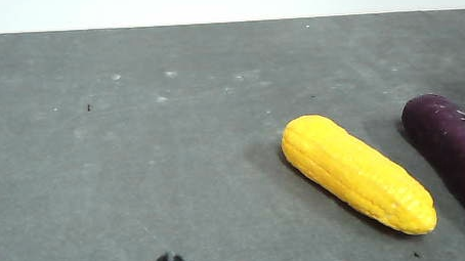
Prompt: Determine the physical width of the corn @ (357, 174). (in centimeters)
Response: 4.6 cm

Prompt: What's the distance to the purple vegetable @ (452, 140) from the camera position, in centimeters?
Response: 35.1 cm

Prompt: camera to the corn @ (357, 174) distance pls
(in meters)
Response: 0.314 m

